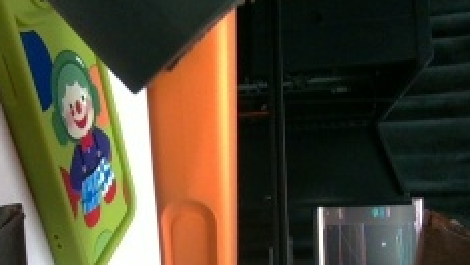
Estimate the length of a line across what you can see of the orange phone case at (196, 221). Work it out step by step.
Actual size ~ 1.2 cm
Edges: (159, 221), (236, 221)
Size in the image = 236 - 159 = 77 px
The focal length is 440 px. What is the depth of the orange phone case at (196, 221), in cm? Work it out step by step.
Depth = focal length * actual size / size in the image = 440 * 1.2 / 77 = 6.9 cm
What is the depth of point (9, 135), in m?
0.163
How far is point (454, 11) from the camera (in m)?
2.042
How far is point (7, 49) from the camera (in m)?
0.149
